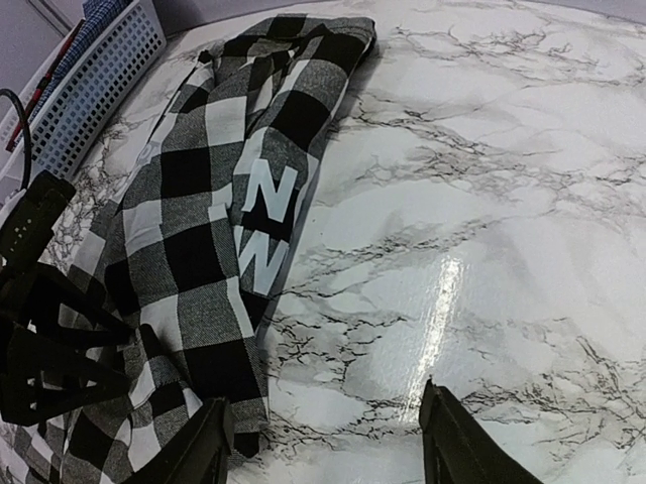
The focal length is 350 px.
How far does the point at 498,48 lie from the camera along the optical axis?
0.807 ft

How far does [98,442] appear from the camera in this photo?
197 mm

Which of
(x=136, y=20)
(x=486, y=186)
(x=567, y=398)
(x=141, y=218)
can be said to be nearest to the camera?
(x=567, y=398)

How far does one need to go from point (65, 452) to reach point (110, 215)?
0.21m

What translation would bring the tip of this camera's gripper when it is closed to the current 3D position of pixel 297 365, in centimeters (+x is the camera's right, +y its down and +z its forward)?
(-1.2, 2.5, 10.9)

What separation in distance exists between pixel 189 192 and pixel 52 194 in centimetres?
11.0

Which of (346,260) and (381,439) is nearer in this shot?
(381,439)

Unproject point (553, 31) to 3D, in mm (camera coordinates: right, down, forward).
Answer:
(226, -197, 234)

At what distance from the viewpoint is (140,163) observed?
303 mm

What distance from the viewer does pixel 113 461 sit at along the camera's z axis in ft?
0.63

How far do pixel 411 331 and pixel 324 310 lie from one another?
0.179ft

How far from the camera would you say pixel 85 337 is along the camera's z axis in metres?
0.21

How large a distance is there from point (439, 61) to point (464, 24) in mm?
66

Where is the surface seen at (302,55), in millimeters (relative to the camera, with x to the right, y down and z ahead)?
(-10, -146, 251)

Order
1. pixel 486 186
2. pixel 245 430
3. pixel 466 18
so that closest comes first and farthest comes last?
pixel 245 430 < pixel 486 186 < pixel 466 18

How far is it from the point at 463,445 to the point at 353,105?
259 millimetres

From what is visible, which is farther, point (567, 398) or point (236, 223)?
point (236, 223)

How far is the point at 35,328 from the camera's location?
0.626 feet

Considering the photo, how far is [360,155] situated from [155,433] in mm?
229

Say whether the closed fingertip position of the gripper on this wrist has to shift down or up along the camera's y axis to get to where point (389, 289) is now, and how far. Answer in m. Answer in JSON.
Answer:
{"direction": "up", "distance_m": 0.022}

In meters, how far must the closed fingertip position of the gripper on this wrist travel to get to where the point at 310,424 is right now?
0.11

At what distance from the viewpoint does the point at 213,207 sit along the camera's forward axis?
0.22 meters

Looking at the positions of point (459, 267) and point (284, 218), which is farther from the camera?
point (284, 218)

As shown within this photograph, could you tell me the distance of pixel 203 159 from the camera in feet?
0.82

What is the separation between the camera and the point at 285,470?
0.18m

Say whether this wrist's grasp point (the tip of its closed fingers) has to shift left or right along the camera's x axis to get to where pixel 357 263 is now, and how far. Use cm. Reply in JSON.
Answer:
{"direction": "right", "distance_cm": 2.6}

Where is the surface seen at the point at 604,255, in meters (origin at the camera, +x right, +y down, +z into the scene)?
(0.176, 0.010, 0.161)
